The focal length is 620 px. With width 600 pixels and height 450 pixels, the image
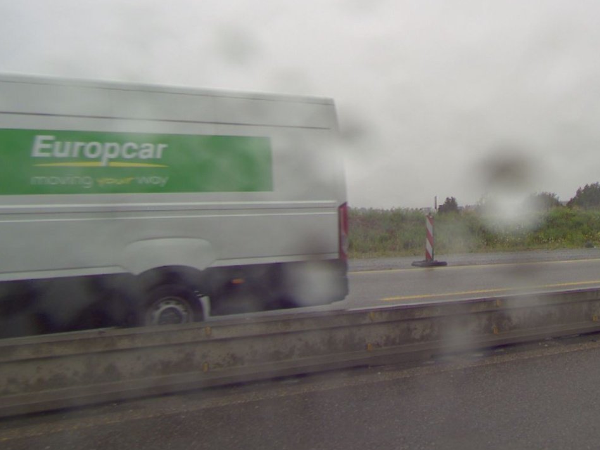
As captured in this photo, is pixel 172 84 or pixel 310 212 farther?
pixel 310 212

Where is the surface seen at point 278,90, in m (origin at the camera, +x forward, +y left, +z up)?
(6.72, 0.22, 1.39)

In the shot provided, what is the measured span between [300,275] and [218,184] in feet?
4.08

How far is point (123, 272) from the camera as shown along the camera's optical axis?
5941mm

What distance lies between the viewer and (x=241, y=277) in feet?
21.1

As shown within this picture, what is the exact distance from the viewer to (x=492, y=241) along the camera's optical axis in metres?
22.3

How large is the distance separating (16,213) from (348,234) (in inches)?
127

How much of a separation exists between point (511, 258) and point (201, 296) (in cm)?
1115

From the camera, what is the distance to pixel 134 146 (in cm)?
607

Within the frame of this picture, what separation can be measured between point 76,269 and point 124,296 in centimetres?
48

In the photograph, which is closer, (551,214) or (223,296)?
(223,296)

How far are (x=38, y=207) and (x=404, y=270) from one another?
386 centimetres

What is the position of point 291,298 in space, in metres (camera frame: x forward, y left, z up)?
(6.65, 0.07, -0.73)

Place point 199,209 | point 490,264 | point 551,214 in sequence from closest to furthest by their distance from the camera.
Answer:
1. point 199,209
2. point 490,264
3. point 551,214

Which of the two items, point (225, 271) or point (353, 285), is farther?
point (353, 285)

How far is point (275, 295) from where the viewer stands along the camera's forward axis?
21.8ft

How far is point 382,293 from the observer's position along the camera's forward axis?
279 inches

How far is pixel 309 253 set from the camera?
22.0 ft

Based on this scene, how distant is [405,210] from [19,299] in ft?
13.2

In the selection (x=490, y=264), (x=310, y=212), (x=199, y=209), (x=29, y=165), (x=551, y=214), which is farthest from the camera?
(x=551, y=214)

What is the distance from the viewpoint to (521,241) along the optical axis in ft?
79.6

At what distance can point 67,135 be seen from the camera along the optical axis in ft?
19.1

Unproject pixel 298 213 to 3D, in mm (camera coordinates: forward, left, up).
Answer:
(6709, 4, 119)
